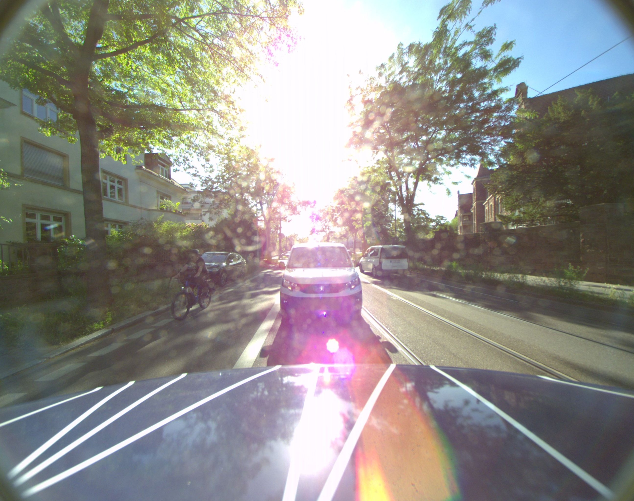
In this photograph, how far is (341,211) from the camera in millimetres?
43641

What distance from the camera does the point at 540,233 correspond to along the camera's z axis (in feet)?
32.5

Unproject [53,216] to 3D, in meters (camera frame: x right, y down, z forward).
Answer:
(-14.04, -1.93, 11.79)

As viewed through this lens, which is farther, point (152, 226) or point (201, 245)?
point (201, 245)

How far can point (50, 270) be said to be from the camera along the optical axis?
7136mm

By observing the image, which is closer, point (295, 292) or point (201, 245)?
point (295, 292)

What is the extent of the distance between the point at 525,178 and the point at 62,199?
1030 inches

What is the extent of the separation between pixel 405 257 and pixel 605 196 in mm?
11683

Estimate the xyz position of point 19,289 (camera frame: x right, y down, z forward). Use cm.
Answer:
(-850, 103, 635)

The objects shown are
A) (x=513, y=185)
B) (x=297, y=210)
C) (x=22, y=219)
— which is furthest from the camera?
(x=297, y=210)

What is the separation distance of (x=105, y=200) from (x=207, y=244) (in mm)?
8506

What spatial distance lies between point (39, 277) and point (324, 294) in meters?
9.08

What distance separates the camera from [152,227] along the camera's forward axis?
16953 mm

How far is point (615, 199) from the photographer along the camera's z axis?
10875mm

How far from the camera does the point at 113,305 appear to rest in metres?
5.72

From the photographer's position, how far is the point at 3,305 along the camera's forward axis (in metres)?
5.98

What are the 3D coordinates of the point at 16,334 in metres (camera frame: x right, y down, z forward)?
(-5.39, 1.46, 3.98)

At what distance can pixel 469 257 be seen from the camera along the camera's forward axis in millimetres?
14350

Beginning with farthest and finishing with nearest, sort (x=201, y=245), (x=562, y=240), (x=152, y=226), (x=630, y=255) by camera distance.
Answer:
(x=201, y=245), (x=152, y=226), (x=562, y=240), (x=630, y=255)

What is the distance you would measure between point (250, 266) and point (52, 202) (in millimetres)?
10668

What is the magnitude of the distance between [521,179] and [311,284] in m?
15.2

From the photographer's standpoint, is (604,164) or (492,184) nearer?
(604,164)

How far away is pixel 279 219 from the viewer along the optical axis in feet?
133
